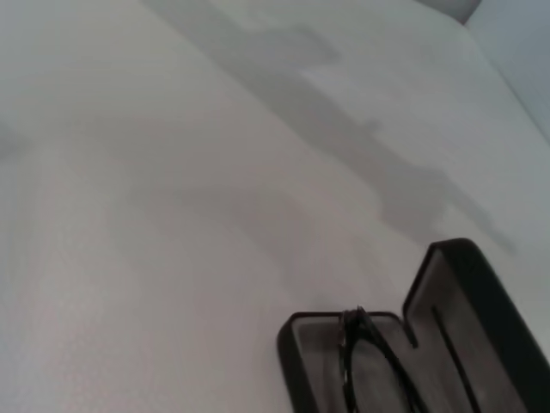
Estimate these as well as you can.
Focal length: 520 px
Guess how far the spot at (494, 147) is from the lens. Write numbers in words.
Forty-seven centimetres.
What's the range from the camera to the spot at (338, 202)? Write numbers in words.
Thirty-two centimetres.
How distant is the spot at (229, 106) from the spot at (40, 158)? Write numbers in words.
Thirteen centimetres.
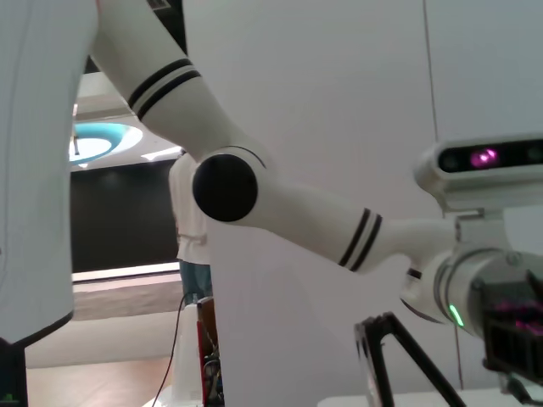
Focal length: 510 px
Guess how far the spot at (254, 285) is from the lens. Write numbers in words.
Seventy-eight centimetres.
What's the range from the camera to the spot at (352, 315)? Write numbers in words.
Seventy-six centimetres.
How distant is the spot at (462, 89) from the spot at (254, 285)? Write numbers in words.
Forty-one centimetres.
